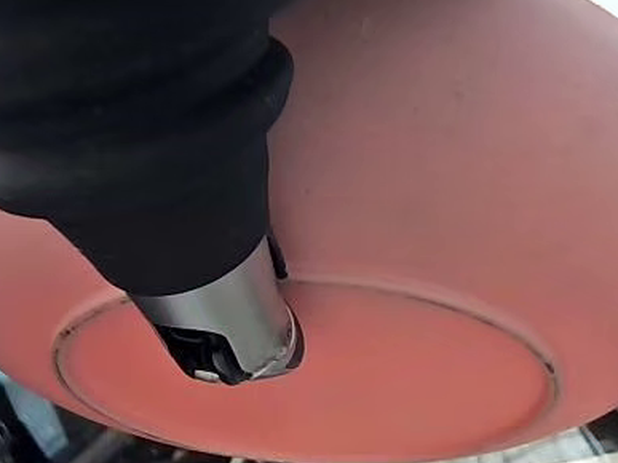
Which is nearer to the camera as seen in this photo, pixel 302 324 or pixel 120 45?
pixel 120 45

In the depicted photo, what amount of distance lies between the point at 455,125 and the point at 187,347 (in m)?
0.062

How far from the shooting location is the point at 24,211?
6.0 centimetres

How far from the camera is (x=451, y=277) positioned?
9.2cm

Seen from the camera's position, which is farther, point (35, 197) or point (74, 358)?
point (74, 358)

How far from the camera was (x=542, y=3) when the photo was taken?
8.3 centimetres

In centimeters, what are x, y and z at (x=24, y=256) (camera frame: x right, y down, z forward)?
(-6.2, 0.5, 10.6)

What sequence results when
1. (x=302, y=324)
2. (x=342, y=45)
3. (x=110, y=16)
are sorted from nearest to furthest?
(x=110, y=16) < (x=342, y=45) < (x=302, y=324)

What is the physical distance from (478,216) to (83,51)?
6.8cm

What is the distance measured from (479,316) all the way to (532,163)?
3.3 cm

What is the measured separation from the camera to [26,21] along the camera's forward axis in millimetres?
41

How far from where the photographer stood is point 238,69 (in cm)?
5.2

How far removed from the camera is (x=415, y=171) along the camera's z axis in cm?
8.4

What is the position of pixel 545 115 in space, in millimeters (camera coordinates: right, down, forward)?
(41, -20, 84)

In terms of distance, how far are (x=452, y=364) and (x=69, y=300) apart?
0.301 feet

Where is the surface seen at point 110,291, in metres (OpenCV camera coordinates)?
(-0.044, 0.013, 0.107)

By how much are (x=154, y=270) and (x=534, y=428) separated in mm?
128

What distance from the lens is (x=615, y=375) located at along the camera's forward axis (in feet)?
0.392

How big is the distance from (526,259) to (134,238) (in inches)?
2.78

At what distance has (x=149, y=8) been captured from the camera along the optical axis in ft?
0.138

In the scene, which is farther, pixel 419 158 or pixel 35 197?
pixel 419 158

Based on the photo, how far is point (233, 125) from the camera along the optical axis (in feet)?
0.177

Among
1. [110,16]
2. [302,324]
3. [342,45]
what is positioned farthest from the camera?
[302,324]
